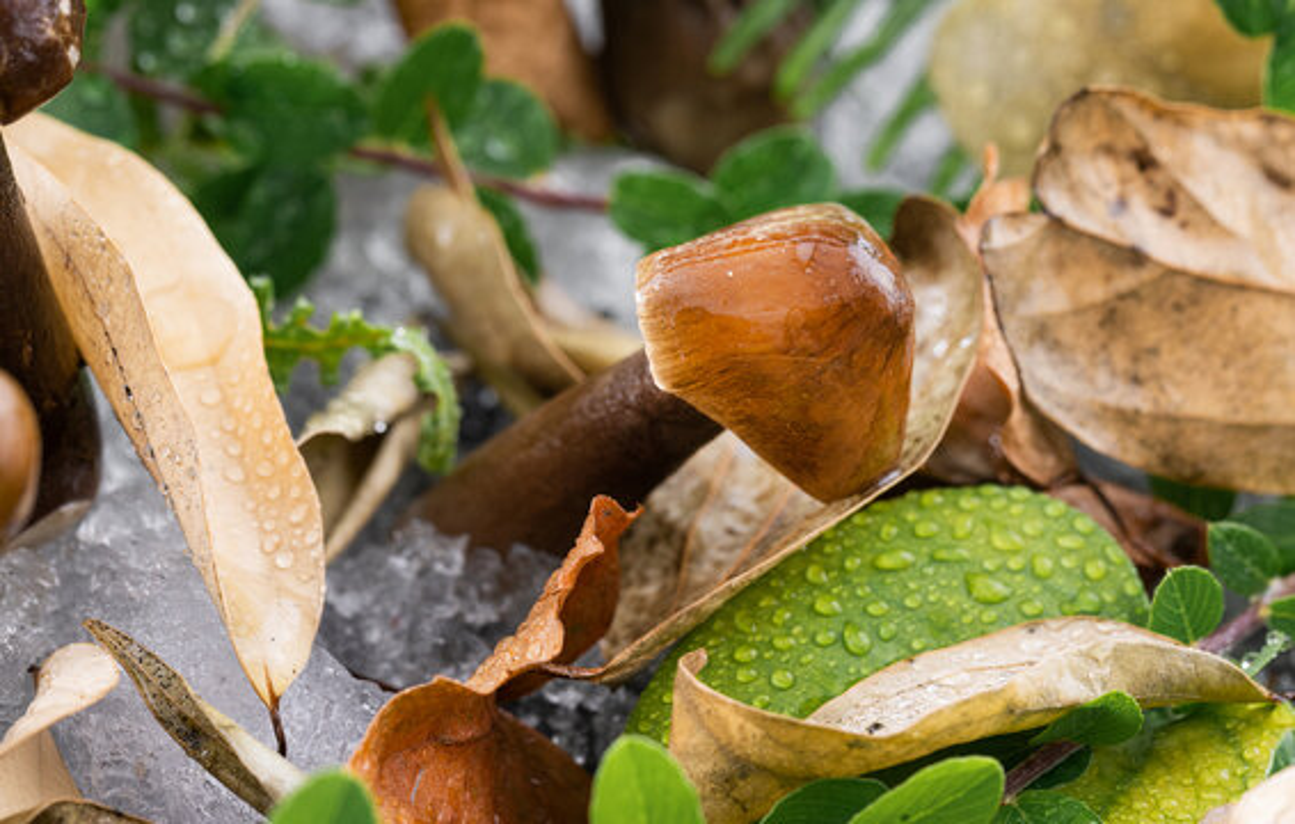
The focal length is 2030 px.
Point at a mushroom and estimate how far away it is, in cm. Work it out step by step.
Position in the image: (714, 369)
Edge pixels: (431, 520), (907, 287)
Apparent size = √((907 - 431)² + (520 - 287)²) = 530 px
Actual size ≈ 5.1 cm
Distance from the camera = focal length × actual size / apparent size = 2030 × 5.1 / 530 = 19.5 cm
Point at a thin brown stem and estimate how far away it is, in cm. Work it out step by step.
Position in the image: (358, 154)
Edge pixels: (83, 67), (605, 209)
Apparent size = √((605 - 83)² + (209 - 67)²) = 541 px
Actual size ≈ 7.8 cm
Distance from the camera = focal length × actual size / apparent size = 2030 × 7.8 / 541 = 29.3 cm
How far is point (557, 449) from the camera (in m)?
0.225
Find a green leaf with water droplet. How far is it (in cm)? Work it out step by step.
Position in the image: (900, 596)
Edge pixels: (644, 692), (1101, 532)
Apparent size = √((1101 - 644)² + (692 - 532)²) = 484 px
Actual size ≈ 5.0 cm
Distance from the camera = focal length × actual size / apparent size = 2030 × 5.0 / 484 = 21.0 cm
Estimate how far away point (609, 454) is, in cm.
22.0
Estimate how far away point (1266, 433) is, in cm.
23.1
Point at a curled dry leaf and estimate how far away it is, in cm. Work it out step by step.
Position in the image: (184, 385)
Edge pixels: (51, 120), (303, 664)
Apparent size = √((303 - 51)² + (664 - 120)²) = 600 px
Actual size ≈ 6.0 cm
Distance from the camera = focal length × actual size / apparent size = 2030 × 6.0 / 600 = 20.3 cm
